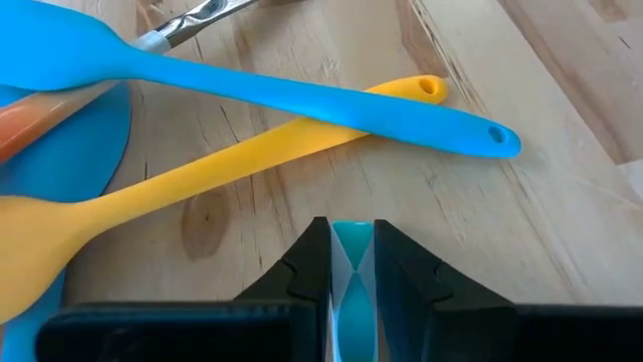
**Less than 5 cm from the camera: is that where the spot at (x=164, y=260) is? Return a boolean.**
False

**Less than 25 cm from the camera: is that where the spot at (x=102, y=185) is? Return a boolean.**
True

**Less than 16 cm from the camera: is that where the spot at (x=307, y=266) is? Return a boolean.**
True

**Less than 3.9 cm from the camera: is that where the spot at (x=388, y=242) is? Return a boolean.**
False

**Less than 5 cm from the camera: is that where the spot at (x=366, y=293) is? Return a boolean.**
False

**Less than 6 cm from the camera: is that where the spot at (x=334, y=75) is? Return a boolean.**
False

